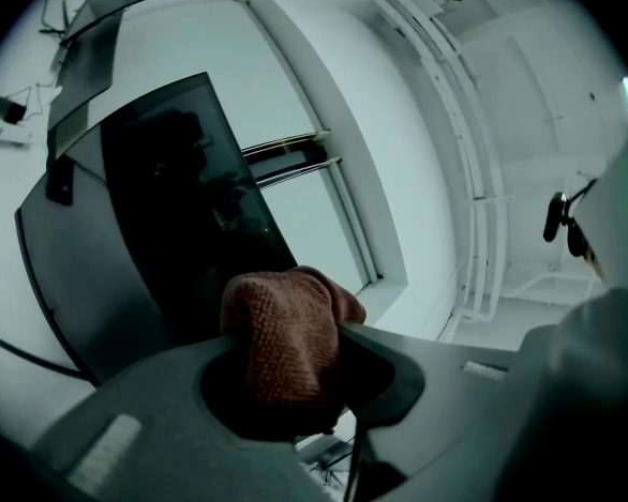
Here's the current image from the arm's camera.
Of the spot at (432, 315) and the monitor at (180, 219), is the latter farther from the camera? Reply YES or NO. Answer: NO
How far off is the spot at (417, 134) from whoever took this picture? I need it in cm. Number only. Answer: 78.0
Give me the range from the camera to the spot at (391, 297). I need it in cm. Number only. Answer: 75.4
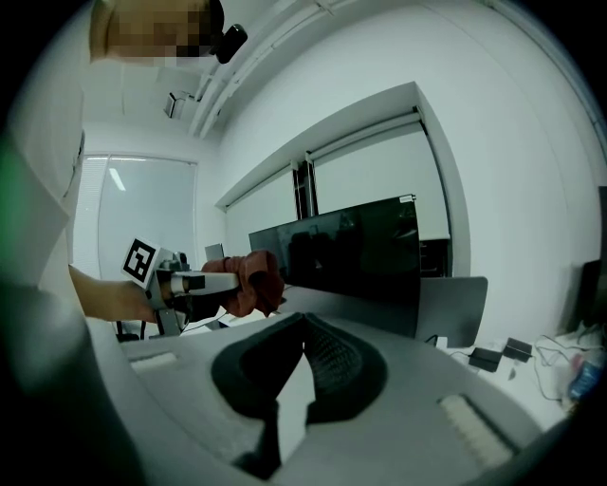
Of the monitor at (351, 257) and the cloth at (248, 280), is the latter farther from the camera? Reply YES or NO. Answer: NO
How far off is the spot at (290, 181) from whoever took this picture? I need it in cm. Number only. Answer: 100.7
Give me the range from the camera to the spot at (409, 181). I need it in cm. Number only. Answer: 57.8
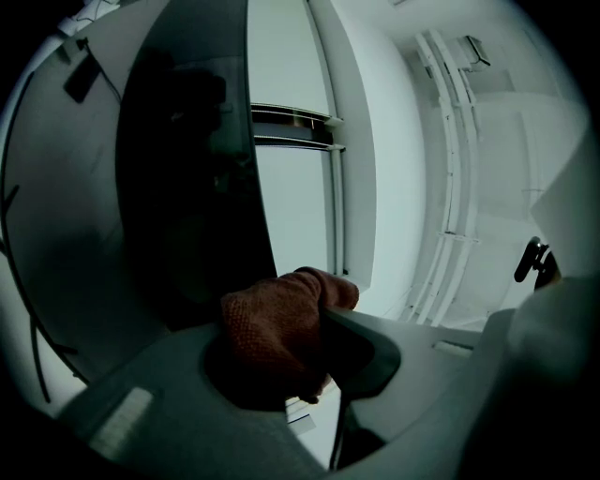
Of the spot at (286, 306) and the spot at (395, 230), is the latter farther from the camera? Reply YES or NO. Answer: YES
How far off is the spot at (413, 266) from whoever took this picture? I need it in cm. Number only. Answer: 122.1
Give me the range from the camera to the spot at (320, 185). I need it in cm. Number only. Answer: 66.1
